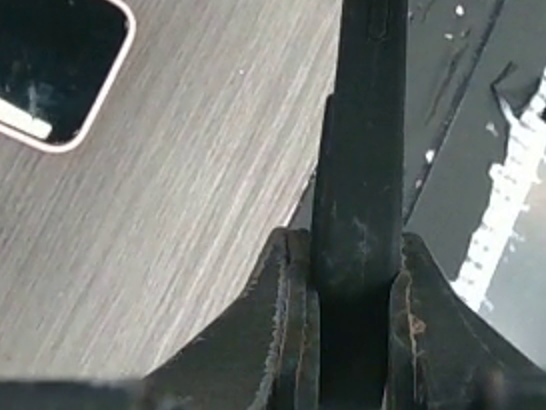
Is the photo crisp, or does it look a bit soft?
It looks a bit soft and grainy, with fine details blurred.
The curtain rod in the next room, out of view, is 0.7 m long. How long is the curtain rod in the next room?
The curtain rod is 0.7 m long.
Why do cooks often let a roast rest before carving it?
Resting helps the meat hold on to its juices when it's cut.
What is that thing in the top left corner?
It looks like a device with a glossy dark screen and a pale, rounded frame, possibly a phone or tablet.
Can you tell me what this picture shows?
It's a close view of dark gripper jaws around a long black object, with a wood-grain surface and part of a dark-screened device on the left and a dark surface with a torn white strip on the right.
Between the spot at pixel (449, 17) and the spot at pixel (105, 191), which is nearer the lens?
spot at pixel (105, 191)
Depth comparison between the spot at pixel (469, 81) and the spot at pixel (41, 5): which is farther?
spot at pixel (469, 81)
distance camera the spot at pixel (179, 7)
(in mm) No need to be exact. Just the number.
378
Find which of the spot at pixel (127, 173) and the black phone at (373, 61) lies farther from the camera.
spot at pixel (127, 173)
